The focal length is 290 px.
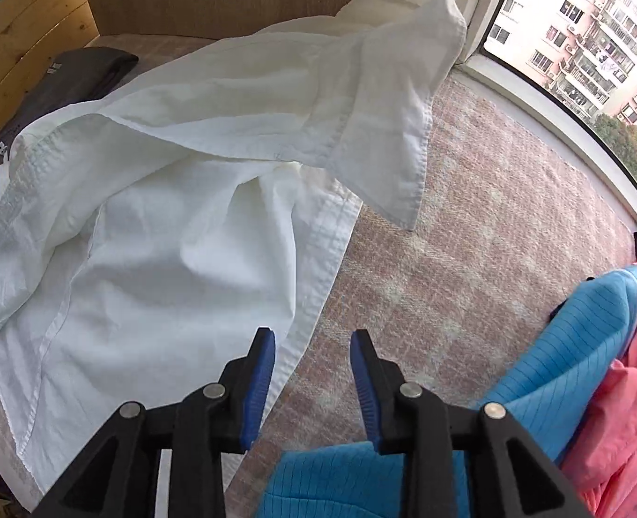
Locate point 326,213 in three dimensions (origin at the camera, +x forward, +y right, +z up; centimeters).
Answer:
(19.5, 0.6, 3.1)

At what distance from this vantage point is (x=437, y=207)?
0.660 ft

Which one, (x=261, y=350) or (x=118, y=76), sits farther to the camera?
(x=118, y=76)

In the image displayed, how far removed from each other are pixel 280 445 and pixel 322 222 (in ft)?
0.51

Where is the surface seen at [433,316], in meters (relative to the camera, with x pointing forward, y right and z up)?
(0.181, 0.078, -0.038)

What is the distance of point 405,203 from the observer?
0.19m

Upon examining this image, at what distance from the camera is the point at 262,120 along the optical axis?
7.52 inches

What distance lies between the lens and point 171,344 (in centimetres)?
15.7

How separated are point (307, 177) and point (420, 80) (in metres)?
0.10

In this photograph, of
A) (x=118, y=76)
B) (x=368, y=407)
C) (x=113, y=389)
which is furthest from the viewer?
(x=118, y=76)

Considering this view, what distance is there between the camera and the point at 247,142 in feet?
0.61

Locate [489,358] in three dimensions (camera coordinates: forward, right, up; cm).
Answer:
(17.1, 12.2, -7.0)

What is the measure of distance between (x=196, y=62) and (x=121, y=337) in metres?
0.22

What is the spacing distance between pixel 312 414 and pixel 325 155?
174 millimetres

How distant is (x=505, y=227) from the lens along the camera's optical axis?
0.651 feet

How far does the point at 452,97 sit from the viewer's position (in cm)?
23.1

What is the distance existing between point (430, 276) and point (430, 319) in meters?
0.03

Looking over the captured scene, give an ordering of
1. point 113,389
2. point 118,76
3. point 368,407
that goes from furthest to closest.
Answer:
point 118,76
point 113,389
point 368,407

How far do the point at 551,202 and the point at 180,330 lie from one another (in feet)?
1.09

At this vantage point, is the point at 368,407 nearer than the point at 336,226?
Yes

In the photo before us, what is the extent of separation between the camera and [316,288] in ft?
0.61

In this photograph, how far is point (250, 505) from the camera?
15.2 cm

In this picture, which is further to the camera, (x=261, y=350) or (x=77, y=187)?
(x=77, y=187)
